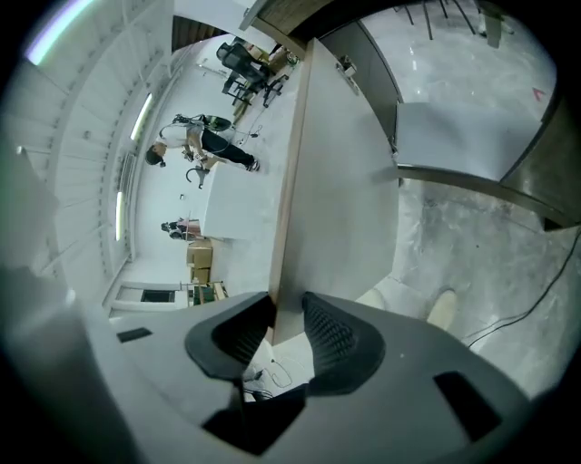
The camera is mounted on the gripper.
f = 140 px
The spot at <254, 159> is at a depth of 6.3 feet.
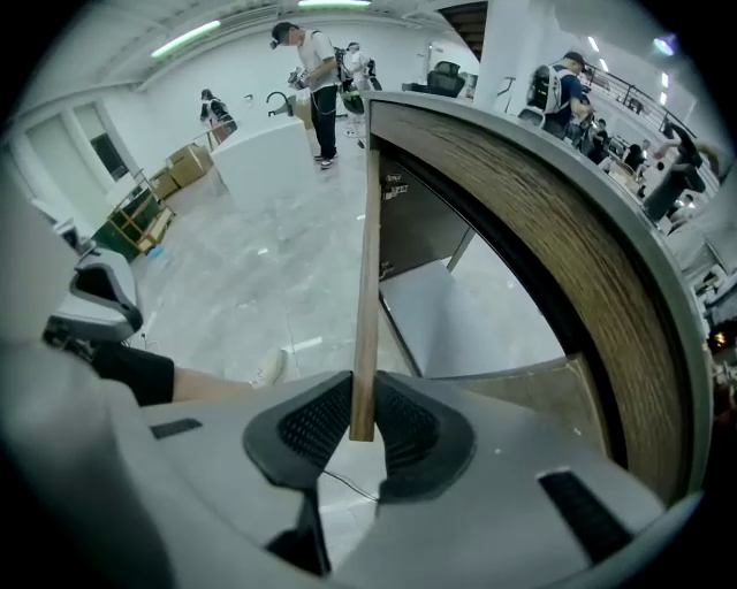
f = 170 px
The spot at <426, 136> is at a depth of 0.5 feet.
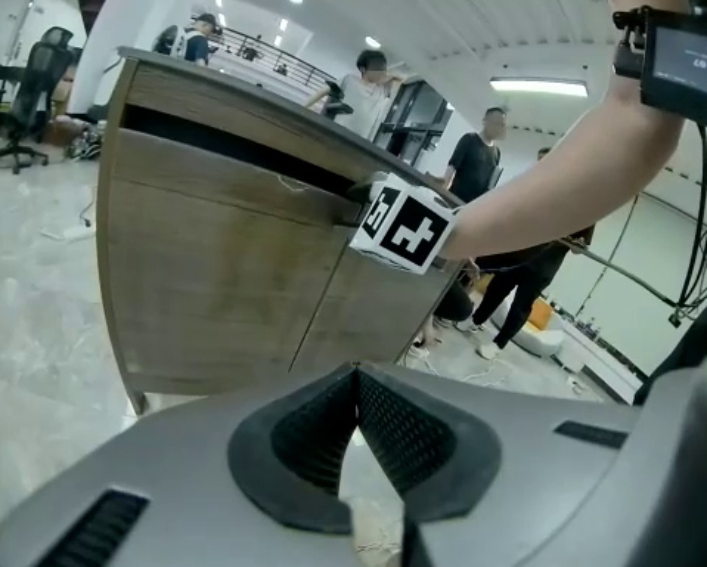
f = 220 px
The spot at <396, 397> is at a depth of 0.3 feet.
